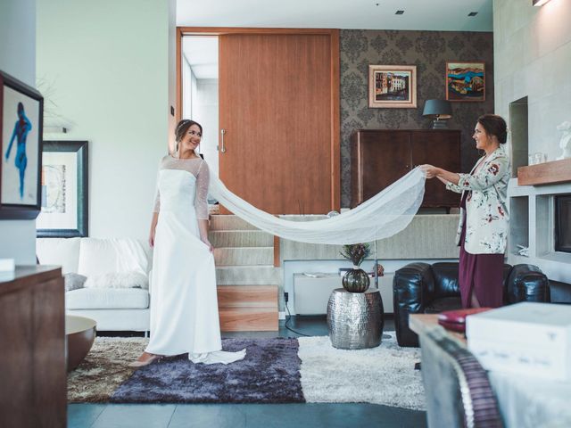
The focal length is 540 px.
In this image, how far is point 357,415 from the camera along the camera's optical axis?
2684mm

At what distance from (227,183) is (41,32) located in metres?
3.06

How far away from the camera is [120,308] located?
454 cm

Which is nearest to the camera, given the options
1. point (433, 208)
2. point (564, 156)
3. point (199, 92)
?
point (564, 156)

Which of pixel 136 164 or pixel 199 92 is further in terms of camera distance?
pixel 199 92

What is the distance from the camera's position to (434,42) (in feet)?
25.6

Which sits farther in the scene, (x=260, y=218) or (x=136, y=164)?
(x=136, y=164)

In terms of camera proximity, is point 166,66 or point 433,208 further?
point 433,208

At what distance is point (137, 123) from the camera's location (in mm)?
5766

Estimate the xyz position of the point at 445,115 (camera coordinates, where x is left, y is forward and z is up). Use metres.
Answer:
(-2.20, 7.41, 1.36)

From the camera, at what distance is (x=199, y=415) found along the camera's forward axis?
2699 millimetres

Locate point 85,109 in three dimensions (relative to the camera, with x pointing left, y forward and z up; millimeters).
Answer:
(2139, 5750, 1120)

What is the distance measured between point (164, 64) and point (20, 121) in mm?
3849

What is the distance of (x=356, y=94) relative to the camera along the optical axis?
775cm

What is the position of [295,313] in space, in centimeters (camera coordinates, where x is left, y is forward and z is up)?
(-10, 544, -101)

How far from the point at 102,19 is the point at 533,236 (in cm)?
508

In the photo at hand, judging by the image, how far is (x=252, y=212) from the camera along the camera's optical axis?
159 inches

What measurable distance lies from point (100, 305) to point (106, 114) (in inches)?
88.2

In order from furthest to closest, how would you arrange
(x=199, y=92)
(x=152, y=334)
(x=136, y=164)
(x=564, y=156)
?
(x=199, y=92)
(x=136, y=164)
(x=564, y=156)
(x=152, y=334)

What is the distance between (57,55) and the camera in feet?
18.8

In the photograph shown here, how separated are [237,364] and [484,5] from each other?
574 cm

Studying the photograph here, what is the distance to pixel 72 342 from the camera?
334 cm

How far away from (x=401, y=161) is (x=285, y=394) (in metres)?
4.77
